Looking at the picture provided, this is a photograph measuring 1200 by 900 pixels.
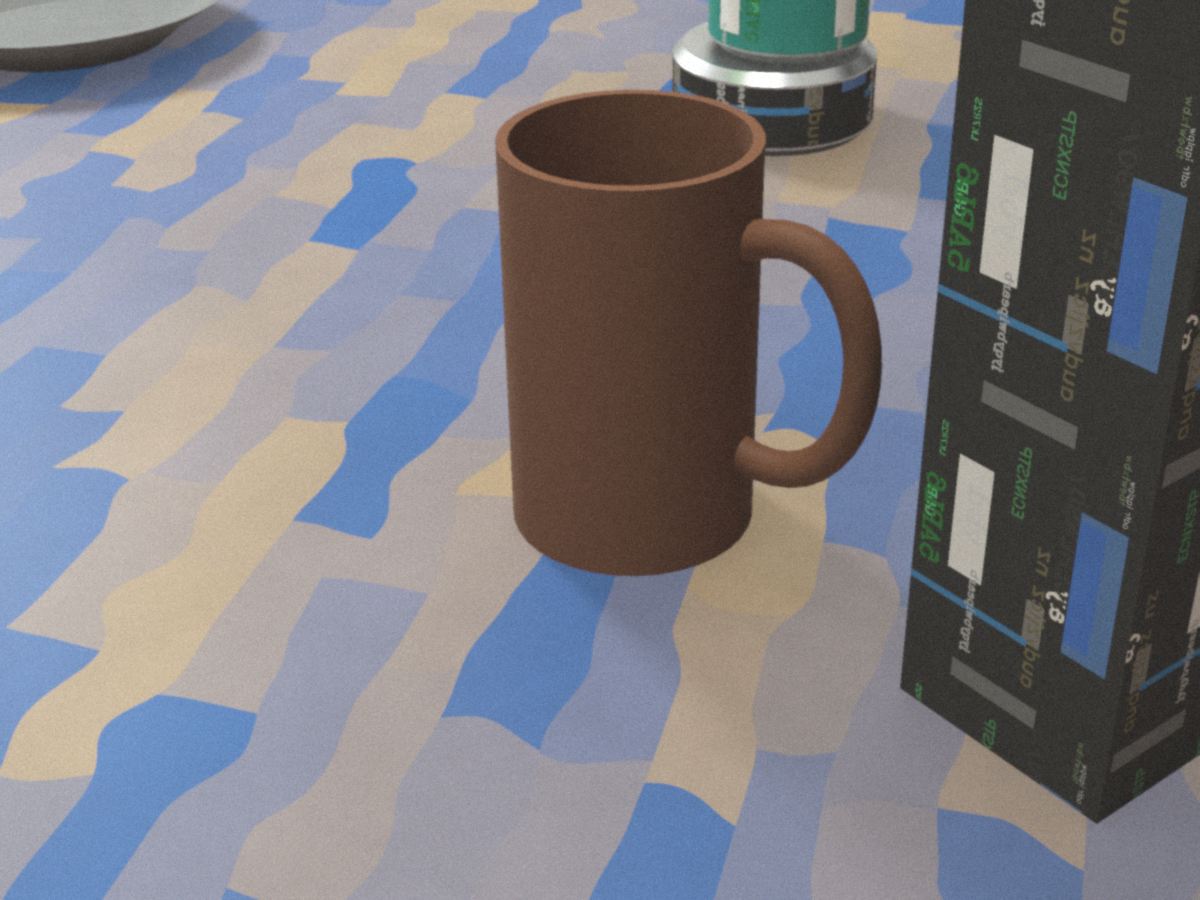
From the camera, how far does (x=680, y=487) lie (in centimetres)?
46.0

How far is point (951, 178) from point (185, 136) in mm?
468

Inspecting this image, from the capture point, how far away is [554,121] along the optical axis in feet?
1.53

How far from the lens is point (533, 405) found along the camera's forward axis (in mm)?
458

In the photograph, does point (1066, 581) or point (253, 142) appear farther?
point (253, 142)

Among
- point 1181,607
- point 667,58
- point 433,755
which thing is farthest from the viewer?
point 667,58

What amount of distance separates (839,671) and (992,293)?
0.385 feet

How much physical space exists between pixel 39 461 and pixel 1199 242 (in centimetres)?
34.9

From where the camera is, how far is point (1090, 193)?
331mm

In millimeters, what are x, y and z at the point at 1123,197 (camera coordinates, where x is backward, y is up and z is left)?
(-326, 47, -97)

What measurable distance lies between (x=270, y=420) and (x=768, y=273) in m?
0.19

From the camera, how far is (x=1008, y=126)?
1.123 ft

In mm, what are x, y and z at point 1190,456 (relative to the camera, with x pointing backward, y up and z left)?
(-346, -1, -116)

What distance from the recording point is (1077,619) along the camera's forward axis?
0.37 m

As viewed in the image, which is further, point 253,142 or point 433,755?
point 253,142

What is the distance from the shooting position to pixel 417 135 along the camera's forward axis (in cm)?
74.6

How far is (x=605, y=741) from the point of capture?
416 mm

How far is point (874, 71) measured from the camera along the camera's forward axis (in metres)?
0.73

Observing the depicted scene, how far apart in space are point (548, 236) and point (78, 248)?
0.955ft

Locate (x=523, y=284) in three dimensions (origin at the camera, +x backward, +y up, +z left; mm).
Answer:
(-442, 41, 19)

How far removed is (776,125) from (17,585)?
0.37m

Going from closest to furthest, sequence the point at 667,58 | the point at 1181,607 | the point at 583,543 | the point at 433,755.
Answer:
1. the point at 1181,607
2. the point at 433,755
3. the point at 583,543
4. the point at 667,58
